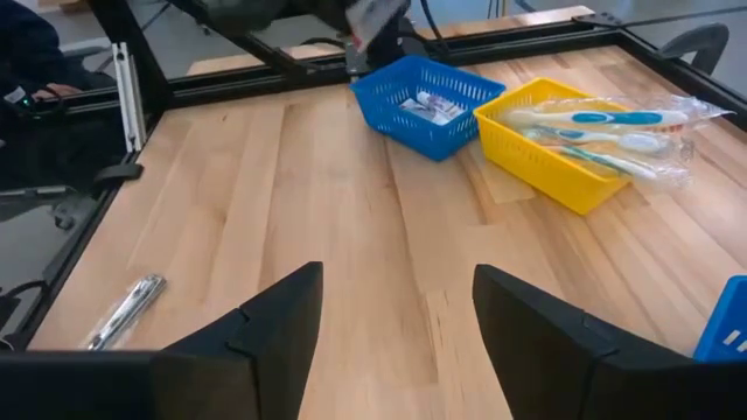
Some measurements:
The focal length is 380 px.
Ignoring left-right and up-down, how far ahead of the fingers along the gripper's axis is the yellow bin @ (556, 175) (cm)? Approx. 23.8 cm.
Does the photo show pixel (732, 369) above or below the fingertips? Below.
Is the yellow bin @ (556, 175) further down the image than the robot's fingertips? No.
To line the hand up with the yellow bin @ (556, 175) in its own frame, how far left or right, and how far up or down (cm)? 15.8 cm to the right; 3.4 cm down.
